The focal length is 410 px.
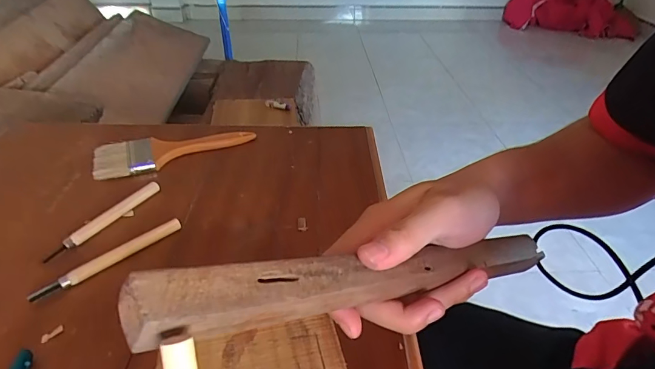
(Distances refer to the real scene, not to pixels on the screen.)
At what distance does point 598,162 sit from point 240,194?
1.127 feet

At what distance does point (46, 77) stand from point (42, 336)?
118.3 centimetres

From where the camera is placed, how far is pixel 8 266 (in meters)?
0.36

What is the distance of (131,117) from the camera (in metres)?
1.27

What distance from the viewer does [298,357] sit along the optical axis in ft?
0.83

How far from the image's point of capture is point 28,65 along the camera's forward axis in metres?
1.25

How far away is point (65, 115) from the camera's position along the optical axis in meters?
0.94

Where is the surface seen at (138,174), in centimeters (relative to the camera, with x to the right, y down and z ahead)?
(-22.0, -1.2, 47.6)

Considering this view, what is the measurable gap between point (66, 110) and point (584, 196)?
3.386 feet

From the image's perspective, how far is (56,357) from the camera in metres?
0.29

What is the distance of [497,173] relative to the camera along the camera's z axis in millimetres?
283

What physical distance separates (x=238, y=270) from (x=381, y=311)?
0.335 ft

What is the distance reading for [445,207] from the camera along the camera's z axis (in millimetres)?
236

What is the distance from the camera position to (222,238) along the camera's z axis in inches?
15.53

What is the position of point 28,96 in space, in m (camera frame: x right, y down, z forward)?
(-0.675, -0.199, 0.922)

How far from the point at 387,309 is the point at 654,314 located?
25.3cm

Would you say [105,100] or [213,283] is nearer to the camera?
[213,283]

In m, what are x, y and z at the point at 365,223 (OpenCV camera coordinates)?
(0.023, 0.024, 0.253)

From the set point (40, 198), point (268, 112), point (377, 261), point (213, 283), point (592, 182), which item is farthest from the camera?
point (268, 112)

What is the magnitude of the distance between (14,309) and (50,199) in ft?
0.49

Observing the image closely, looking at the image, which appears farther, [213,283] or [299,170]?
[299,170]

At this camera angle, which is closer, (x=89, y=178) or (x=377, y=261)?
(x=377, y=261)

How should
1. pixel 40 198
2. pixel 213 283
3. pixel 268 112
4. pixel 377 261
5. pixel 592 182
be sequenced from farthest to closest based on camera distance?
pixel 268 112 → pixel 40 198 → pixel 592 182 → pixel 377 261 → pixel 213 283
